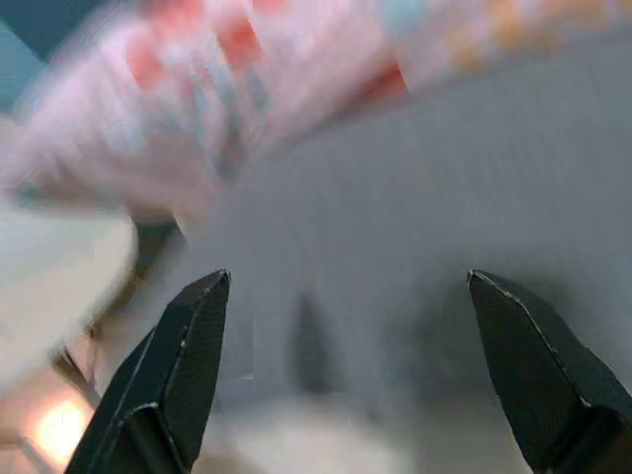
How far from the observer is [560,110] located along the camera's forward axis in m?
0.16

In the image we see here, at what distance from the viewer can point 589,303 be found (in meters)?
0.11

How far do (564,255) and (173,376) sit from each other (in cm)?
11.4

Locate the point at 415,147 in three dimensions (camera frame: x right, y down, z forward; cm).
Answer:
(4.7, -4.1, 19.1)

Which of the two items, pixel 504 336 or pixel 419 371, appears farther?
pixel 419 371

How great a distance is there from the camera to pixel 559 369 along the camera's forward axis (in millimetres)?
72

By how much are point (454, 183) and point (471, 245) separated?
3.1 centimetres

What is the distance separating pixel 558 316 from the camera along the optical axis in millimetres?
83

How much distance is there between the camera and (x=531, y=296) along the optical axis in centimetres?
9.0

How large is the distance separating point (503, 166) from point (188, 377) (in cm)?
13.2

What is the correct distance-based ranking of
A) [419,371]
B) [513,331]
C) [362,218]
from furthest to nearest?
[362,218] > [419,371] > [513,331]

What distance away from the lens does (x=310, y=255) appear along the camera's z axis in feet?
0.63

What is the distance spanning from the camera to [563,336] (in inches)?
3.09

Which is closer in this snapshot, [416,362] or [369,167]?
[416,362]

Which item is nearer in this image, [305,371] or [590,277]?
[590,277]

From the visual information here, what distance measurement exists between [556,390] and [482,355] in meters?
0.04

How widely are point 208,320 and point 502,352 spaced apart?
2.72 inches

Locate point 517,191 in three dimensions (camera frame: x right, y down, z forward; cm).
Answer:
(7.2, -1.5, 14.2)

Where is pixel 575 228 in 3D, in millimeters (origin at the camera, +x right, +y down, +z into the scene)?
(84, -1, 129)

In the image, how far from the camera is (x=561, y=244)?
0.409 ft

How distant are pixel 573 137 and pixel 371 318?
0.10 metres

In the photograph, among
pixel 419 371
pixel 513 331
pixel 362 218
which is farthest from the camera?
pixel 362 218

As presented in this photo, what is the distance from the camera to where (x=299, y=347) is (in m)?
0.17
